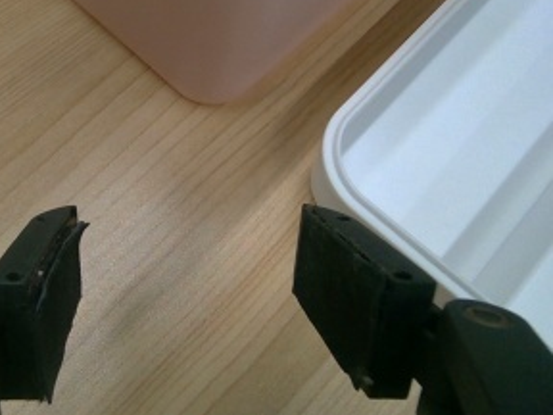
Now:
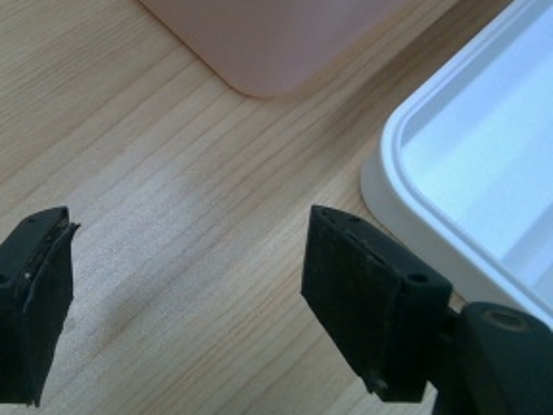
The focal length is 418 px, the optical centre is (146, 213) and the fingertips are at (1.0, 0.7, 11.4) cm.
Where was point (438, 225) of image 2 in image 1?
[380, 226]
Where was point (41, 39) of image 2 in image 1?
out of view
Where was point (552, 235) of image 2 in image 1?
[490, 231]
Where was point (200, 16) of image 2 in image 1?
[145, 28]
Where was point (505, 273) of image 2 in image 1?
[447, 271]
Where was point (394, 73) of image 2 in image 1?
[342, 72]
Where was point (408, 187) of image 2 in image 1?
[348, 189]
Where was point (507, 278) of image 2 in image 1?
[449, 276]
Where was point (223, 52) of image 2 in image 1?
[170, 63]
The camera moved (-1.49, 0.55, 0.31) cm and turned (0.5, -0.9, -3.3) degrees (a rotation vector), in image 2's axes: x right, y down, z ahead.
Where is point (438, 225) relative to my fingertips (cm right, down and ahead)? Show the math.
Match in image 1: (380, 226)
Lens distortion: small
Corrected for the turn = (380, 226) rotated by (-0.5, 0.9, 3.3) degrees = (388, 244)
Disparity in x = 388 - 438 = -50 px
Pixels from centre = 388 - 146 = 242 px
Depth = (focal length × move right - pixels from centre × move ahead) / disparity = (418 × (-1.49) - 242 × 0.31) / (-50) = (-622.82 - 75.02) / (-50) = -697.84 / (-50) = 14.0 cm
Right of the camera = (x - centre x) × depth / focal length = (438 - 146) × 14.0 / 418 = 9.8 cm
Down from the camera = (y - centre y) × depth / focal length = (225 - 213) × 14.0 / 418 = 0.4 cm
Offset = (right, down, depth) - fingertips = (9.8, 0.4, 14.0) - (1.0, 0.7, 11.4) = (8.8, -0.3, 2.6) cm
Between the fingers? no
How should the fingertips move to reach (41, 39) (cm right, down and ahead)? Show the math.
Match in image 1: out of view, so can't triangulate
Estimated depth ≈ 18.8 cm
Right of the camera = (x - centre x) × depth / focal length = (41 - 146) × 18.8 / 418 = -4.7 cm
Down from the camera = (y - centre y) × depth / focal length = (39 - 213) × 18.8 / 418 = -7.8 cm
Offset = (right, down, depth) - fingertips = (-4.7, -7.8, 18.8) - (1.0, 0.7, 11.4) = (-5.7, -8.5, 7.4) cm
Between the fingers? no
